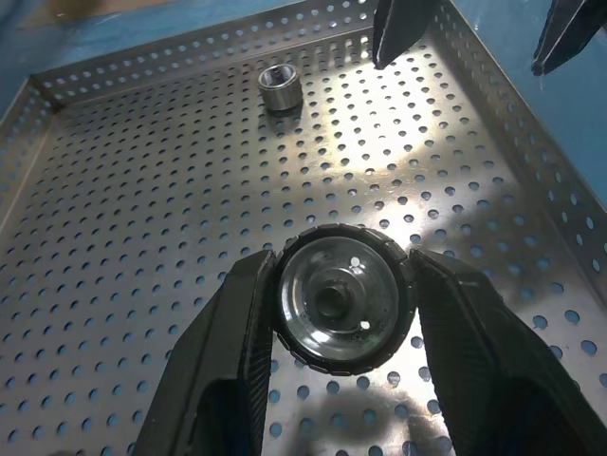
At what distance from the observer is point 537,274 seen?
193 mm

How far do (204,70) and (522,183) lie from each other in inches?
12.60

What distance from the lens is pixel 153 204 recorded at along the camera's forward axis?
0.969 ft

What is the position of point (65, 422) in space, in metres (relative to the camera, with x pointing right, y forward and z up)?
(-0.135, 0.208, -0.108)

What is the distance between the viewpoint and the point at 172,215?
28.1 centimetres

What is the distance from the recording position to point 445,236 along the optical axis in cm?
21.9

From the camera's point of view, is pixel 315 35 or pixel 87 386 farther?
pixel 315 35

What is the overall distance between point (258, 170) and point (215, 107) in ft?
0.344

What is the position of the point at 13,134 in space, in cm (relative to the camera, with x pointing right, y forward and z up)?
(-28.6, 36.0, 9.5)

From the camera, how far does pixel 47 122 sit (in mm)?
396

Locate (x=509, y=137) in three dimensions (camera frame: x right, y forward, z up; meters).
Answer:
(0.134, 0.239, 0.061)

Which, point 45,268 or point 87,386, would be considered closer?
point 87,386

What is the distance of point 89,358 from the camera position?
0.745ft

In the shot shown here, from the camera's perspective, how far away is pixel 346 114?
0.300 m

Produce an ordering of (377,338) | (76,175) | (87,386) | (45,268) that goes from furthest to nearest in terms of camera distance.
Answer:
(76,175), (45,268), (87,386), (377,338)

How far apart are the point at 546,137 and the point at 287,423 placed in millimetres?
206

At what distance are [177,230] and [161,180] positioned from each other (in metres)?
0.060

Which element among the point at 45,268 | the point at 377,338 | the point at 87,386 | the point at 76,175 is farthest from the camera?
the point at 76,175

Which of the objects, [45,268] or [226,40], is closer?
[45,268]

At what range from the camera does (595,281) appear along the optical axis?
0.593ft

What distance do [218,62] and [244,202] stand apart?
19.9 cm

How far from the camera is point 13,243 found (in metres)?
0.303

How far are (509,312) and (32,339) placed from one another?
0.941 feet
